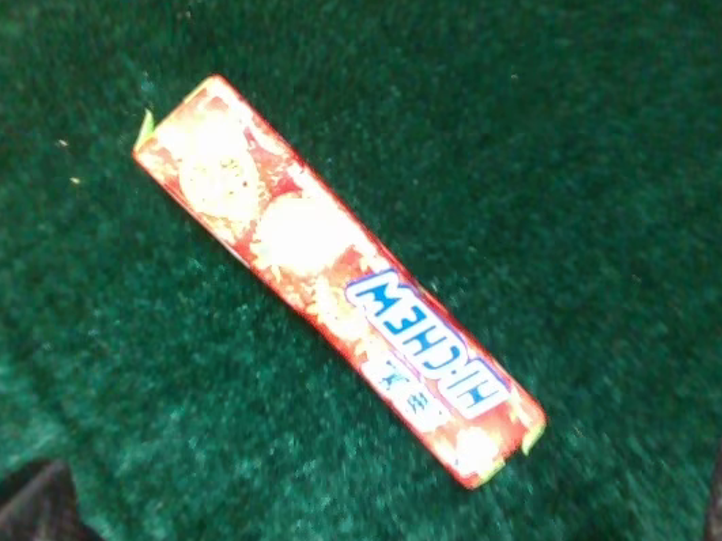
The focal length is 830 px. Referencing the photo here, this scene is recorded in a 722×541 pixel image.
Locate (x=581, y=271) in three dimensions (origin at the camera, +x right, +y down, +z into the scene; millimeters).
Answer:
(63, 0, 236)

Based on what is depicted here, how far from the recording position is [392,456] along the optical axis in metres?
0.24

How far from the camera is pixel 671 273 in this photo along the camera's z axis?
238 mm

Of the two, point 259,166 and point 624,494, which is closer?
point 259,166

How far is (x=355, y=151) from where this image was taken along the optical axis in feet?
0.74

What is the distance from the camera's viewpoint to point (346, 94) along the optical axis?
0.22m

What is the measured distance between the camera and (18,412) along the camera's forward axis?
0.23 meters

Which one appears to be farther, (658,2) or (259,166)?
(658,2)

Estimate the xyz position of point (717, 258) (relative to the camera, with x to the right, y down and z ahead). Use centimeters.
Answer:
(10.3, -0.3, 23.9)

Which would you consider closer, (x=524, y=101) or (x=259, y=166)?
(x=259, y=166)

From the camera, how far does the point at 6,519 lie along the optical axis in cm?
10.1

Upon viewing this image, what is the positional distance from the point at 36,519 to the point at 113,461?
0.13 m

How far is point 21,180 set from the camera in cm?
21.9

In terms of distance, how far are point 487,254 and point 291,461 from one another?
0.08 metres

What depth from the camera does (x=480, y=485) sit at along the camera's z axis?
0.791 feet

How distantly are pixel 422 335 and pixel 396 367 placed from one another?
0.01 metres

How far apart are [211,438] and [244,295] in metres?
0.04
